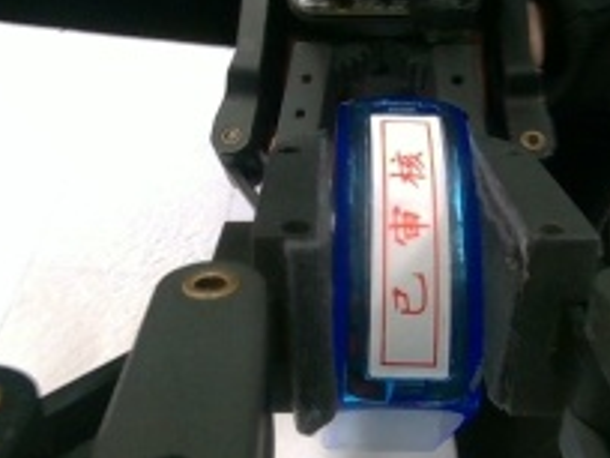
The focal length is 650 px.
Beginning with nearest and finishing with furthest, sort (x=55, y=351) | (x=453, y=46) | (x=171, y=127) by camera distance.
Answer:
(x=453, y=46) → (x=55, y=351) → (x=171, y=127)

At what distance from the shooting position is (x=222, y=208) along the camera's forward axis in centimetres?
37.2

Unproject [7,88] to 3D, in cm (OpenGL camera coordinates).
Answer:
(-19.3, 9.1, -43.8)

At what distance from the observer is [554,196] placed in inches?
3.68

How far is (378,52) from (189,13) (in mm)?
532

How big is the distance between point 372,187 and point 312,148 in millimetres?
14

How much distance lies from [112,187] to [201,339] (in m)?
0.321

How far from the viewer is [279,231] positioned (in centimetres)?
8.7

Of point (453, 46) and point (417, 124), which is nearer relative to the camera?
point (417, 124)

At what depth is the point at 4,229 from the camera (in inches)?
13.45

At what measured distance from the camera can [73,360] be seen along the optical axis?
0.937 feet

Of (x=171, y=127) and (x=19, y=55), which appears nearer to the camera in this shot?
(x=171, y=127)

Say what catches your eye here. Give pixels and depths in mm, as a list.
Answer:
- blue stamp [405, 264]: 100 mm

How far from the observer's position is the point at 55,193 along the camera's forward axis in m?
0.365

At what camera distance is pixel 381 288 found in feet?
0.326

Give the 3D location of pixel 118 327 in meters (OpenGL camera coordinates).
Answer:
(-0.085, -0.045, -0.301)

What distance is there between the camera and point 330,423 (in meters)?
0.107

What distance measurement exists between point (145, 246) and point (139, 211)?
0.028 meters
